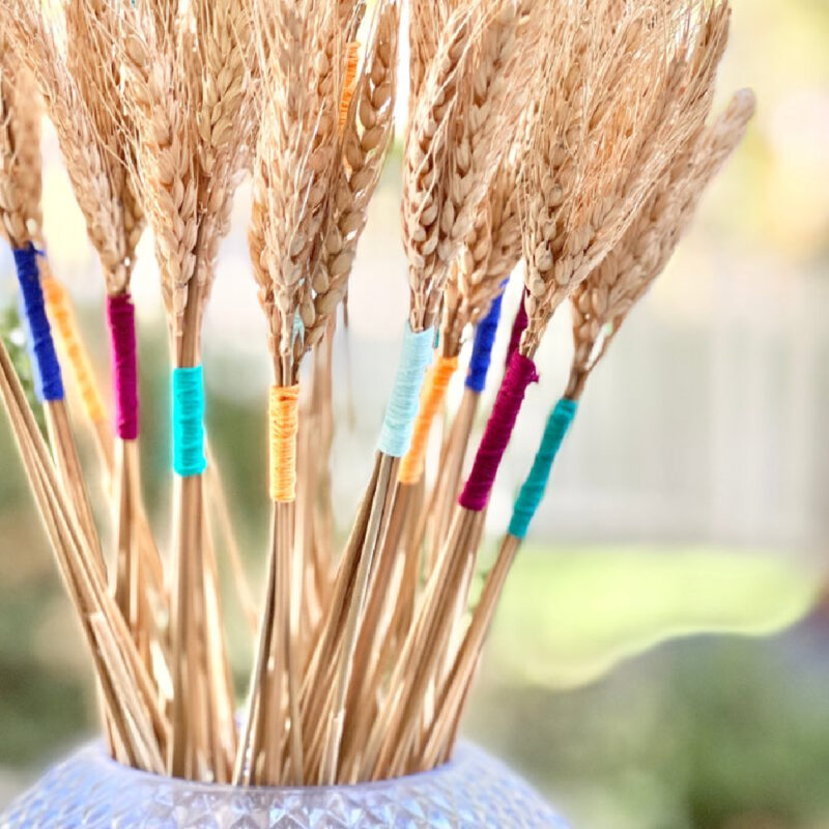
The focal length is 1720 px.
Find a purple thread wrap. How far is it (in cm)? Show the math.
Pixel: (497, 432)
Edge pixels: (468, 509), (526, 358)
Size in pixels = sqrt((526 - 468)^2 + (509 - 358)^2) = 162 px
Actual size ≈ 4.5 cm
Depth = focal length * actual size / size in pixels = 1720 * 4.5 / 162 = 47.8 cm
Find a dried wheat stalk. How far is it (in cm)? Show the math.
Pixel: (594, 344)
Edge pixels: (423, 764), (744, 90)
Size in pixels = sqrt((744 - 423)^2 + (764 - 90)^2) = 747 px
Actual size ≈ 22.0 cm
Depth = focal length * actual size / size in pixels = 1720 * 22.0 / 747 = 50.7 cm
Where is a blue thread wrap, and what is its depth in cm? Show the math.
Pixel: (37, 325)
Edge pixels: (25, 247), (52, 398)
Size in pixels = sqrt((52 - 25)^2 + (398 - 247)^2) = 153 px
Actual size ≈ 4.5 cm
Depth = focal length * actual size / size in pixels = 1720 * 4.5 / 153 = 50.6 cm
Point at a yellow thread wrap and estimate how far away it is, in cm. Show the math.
Pixel: (73, 347)
Edge pixels: (47, 277), (99, 422)
Size in pixels = sqrt((99 - 47)^2 + (422 - 277)^2) = 154 px
Actual size ≈ 4.8 cm
Depth = focal length * actual size / size in pixels = 1720 * 4.8 / 154 = 53.6 cm
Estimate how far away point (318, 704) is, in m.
0.487
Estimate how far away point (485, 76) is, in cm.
43.8
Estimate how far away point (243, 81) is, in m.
0.451
